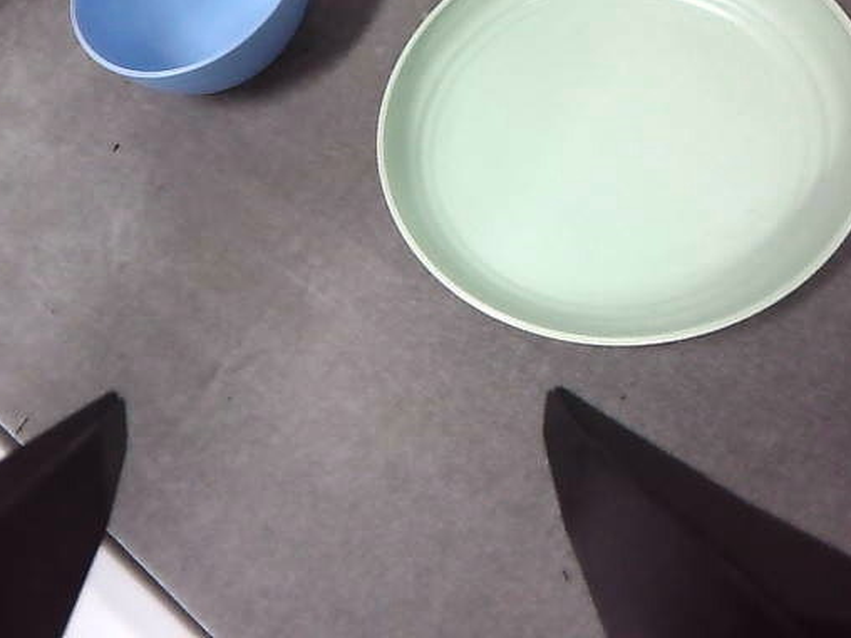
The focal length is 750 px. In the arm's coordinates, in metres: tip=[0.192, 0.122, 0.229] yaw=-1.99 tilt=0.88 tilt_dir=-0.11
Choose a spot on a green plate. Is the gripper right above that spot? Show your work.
Green plate: at (617, 128)
Where the gripper would land: (514, 527)
Error right in the picture ≈ 0.063 m
Error up in the picture ≈ 0.167 m
Picture right, in the arm's axes = (cos(yaw), sin(yaw)) = (cos(-1.99), sin(-1.99)) = (-0.407, -0.913)
Picture up, in the arm's axes = (-sin(yaw), cos(yaw)) = (0.913, -0.407)
Move = error right × picture right + error up × picture up = 0.063 × (-0.407, -0.913) + 0.167 × (0.913, -0.407) = (0.127, -0.125) m
Goal = tip + move = (0.192, 0.122) + (0.127, -0.125) = (0.319, -0.003) m
Distance to move = √(0.127² + (-0.125)²) = 0.178 m
Lined up (within 0.02 m)? 0.178 ≥ 0.02, so no
